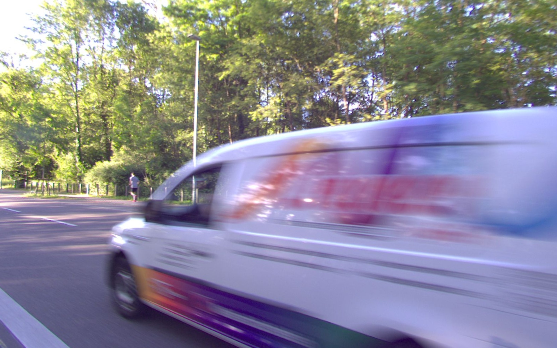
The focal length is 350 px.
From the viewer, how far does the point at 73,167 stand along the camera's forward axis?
3370 cm

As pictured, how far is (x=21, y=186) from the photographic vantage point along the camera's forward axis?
132 feet

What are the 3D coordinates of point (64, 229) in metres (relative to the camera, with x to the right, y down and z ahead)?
(-6.12, 1.53, 10.06)

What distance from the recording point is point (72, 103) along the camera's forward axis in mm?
33267

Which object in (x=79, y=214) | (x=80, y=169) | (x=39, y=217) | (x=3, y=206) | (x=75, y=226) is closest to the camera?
(x=75, y=226)

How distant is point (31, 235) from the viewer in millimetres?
9101

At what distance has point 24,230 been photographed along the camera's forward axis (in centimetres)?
994

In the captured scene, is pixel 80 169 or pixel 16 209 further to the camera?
pixel 80 169

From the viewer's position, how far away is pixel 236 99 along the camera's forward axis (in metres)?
24.7

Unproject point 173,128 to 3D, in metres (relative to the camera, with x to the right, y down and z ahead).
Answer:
(-6.75, -2.83, 22.57)

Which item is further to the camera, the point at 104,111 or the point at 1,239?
the point at 104,111

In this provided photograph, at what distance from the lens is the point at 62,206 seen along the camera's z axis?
56.8ft

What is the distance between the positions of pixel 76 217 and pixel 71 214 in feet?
4.35

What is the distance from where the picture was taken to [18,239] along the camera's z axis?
8.30 meters

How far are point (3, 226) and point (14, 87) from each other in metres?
37.8

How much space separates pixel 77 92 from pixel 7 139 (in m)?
13.6

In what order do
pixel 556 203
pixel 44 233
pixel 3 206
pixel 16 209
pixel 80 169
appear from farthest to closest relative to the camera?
pixel 80 169
pixel 3 206
pixel 16 209
pixel 44 233
pixel 556 203

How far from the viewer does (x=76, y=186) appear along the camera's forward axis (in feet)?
111

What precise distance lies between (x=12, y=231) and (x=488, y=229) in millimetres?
11625

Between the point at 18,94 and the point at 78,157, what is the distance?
13769mm

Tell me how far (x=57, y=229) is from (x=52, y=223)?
1490 mm

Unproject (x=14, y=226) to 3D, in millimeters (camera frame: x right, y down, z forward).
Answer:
(-8072, 1541, 10723)

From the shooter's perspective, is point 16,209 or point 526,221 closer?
point 526,221
